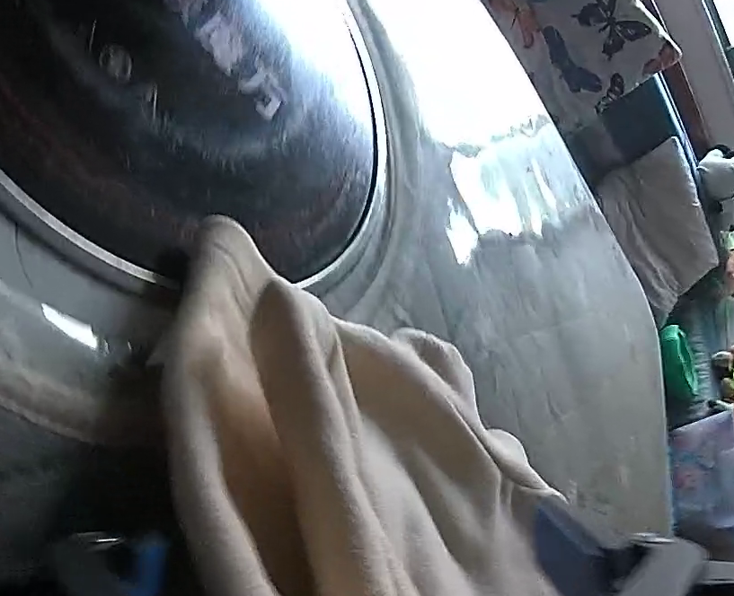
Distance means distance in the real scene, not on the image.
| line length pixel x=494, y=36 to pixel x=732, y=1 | 2.6 m |
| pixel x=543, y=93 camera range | 1.9 m |
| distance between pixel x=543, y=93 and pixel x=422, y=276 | 1.8 m |
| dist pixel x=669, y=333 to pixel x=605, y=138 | 0.7 m |
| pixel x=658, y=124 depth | 2.1 m |
